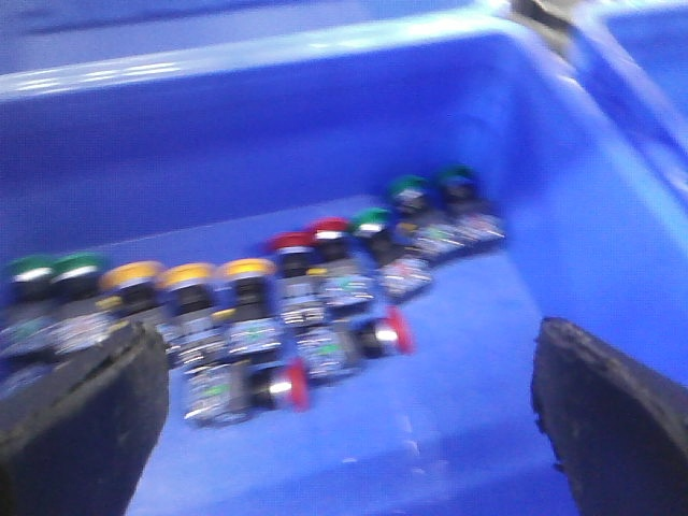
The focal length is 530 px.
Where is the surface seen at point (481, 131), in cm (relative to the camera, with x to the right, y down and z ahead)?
(11.4, -8.6, 44.2)

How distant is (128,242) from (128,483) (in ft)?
1.249

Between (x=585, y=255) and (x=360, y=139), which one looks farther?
(x=360, y=139)

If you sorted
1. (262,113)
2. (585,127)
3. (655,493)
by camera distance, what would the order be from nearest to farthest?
(655,493)
(585,127)
(262,113)

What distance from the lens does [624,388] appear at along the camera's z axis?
0.074m

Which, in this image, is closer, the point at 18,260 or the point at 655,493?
the point at 655,493

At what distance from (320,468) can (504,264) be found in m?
0.221

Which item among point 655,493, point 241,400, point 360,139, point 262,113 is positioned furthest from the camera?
point 360,139

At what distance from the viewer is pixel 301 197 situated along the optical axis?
0.459m

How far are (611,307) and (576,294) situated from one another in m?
0.033

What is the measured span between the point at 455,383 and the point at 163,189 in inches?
10.37

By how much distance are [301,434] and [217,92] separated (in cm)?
23.8

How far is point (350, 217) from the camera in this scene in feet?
1.544

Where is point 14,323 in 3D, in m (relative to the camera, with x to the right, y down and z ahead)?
(-0.228, 0.061, 0.367)

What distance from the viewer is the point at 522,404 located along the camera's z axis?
381mm

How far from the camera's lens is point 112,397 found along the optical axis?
81 millimetres

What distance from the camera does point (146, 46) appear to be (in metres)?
0.606

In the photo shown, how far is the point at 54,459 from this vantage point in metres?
0.069

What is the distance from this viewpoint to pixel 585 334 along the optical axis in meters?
0.087

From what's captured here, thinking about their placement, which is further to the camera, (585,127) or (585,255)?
(585,255)

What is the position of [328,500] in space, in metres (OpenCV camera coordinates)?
(-0.011, 0.172, 0.343)

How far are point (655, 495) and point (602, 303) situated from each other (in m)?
0.306

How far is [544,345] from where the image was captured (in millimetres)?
95
